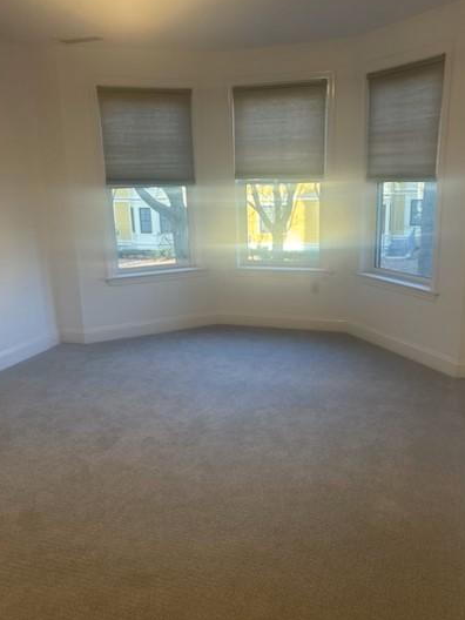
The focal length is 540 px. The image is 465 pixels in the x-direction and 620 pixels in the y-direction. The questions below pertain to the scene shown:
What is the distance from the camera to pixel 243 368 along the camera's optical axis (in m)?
4.29

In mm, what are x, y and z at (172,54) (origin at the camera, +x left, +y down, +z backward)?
(533, -2250, -4841)

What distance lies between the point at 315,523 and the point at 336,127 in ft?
11.6

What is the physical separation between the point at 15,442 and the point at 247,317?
2795 mm

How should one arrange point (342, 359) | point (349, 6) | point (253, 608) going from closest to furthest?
point (253, 608) < point (349, 6) < point (342, 359)

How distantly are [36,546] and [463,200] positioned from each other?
340cm

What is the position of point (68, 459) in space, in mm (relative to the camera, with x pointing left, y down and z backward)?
(901, 824, -2962)

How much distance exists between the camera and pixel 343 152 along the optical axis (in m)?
4.79

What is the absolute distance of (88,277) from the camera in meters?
5.00

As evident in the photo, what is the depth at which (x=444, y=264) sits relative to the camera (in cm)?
402

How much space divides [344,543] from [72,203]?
374 cm

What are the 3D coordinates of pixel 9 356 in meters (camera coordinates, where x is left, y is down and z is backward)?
(1.87, 0.39, -4.55)

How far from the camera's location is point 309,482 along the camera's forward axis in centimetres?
268

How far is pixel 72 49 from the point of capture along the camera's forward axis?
181 inches

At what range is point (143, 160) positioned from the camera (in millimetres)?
4963

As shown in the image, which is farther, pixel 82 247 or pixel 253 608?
pixel 82 247

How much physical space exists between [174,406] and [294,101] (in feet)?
9.64

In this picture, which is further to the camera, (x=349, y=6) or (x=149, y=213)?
(x=149, y=213)

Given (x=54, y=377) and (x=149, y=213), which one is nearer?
(x=54, y=377)

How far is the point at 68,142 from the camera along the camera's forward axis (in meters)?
4.71

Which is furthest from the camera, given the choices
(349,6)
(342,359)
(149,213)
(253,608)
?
(149,213)

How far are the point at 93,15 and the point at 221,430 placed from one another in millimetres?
2924

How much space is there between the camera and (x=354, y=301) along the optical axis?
502 cm
